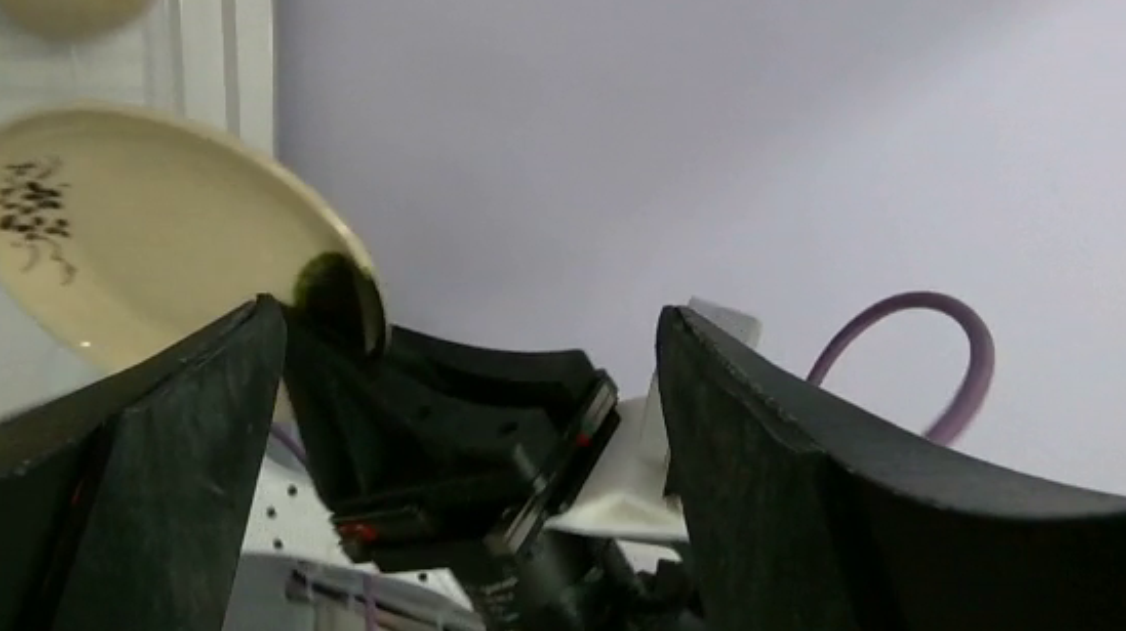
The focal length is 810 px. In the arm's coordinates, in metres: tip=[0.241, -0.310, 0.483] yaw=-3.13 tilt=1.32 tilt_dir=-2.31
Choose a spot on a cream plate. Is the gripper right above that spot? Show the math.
Cream plate: pixel (126, 222)
Where the gripper would land: left of the picture
Offset right in the picture ≈ 0.083 m
Offset up in the picture ≈ 0.004 m
Picture right, in the arm's axes = (cos(yaw), sin(yaw)) = (cos(-3.13), sin(-3.13)) = (-1.000, -0.012)
Picture up, in the arm's axes = (-sin(yaw), cos(yaw)) = (0.012, -1.000)
Move = offset right * picture right + offset up * picture up = 0.083 * (-1.000, -0.012) + 0.004 * (0.012, -1.000) = (-0.083, -0.005) m
Target = tip + move = (0.241, -0.310) + (-0.083, -0.005) = (0.158, -0.315) m
Distance to move = sqrt((-0.083)^2 + (-0.005)^2) = 0.083 m
Lined up (within 0.02 m)? 0.083 >= 0.02, so no
